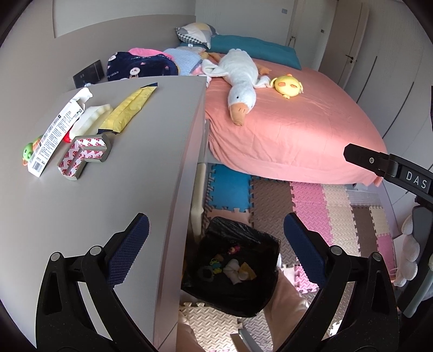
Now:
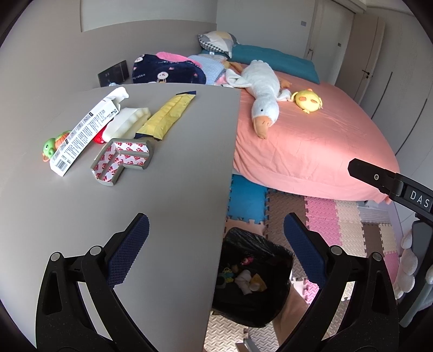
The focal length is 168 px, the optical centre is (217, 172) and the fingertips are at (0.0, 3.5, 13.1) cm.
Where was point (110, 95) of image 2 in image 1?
[75, 96]
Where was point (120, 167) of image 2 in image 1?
[83, 162]
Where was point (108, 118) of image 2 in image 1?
[74, 118]
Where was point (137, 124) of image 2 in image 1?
[100, 120]
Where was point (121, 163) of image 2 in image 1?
[83, 158]
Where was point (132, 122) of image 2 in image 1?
[94, 119]
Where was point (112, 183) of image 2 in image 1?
[76, 178]
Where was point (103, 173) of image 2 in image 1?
[69, 169]
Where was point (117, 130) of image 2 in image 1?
[80, 128]
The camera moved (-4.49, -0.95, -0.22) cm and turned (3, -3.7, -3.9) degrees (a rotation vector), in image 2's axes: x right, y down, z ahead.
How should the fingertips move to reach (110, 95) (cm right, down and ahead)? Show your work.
In image 1: (75, 96)
Lens distortion: too large to triangulate
Depth ≈ 20.3 cm
Right of the camera ≈ -16.9 cm
Down from the camera ≈ -12.2 cm
Offset = (right, down, depth) - fingertips = (-16.9, -12.2, 20.3) - (0.0, 3.5, 13.1) = (-16.9, -15.7, 7.2) cm
Would closing now pinch that exact spot? no
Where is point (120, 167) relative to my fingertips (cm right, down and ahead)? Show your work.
In image 1: (83, 162)
Lens distortion: too large to triangulate
Depth ≈ 17.8 cm
Right of the camera ≈ -11.7 cm
Down from the camera ≈ -0.6 cm
Offset = (right, down, depth) - fingertips = (-11.7, -0.6, 17.8) - (0.0, 3.5, 13.1) = (-11.7, -4.1, 4.7) cm
Would closing now pinch that exact spot? no
